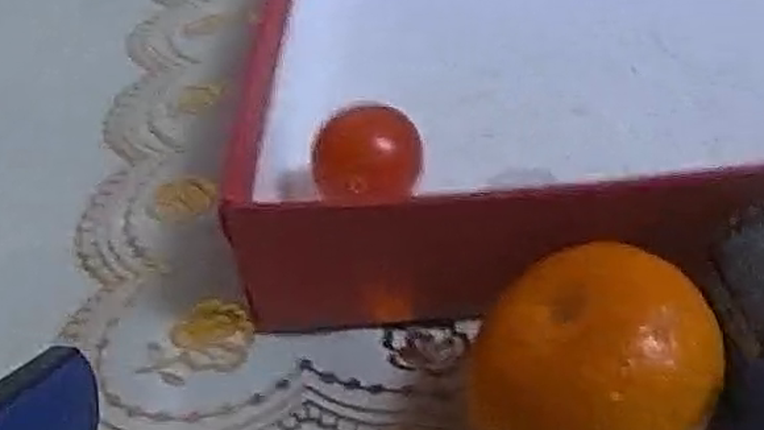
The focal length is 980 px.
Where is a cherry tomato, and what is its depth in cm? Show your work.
Pixel: (368, 152)
Edge pixels: (312, 154), (422, 154)
Size in pixels = 422 - 312 = 110 px
Physical size: about 2.5 cm
Distance = focal length * physical size / size in pixels = 980 * 2.5 / 110 = 22.3 cm
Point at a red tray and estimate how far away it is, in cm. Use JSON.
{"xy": [714, 215], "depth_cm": 18.1}
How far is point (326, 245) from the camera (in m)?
0.188
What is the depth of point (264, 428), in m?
0.181
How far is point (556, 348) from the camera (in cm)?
15.0
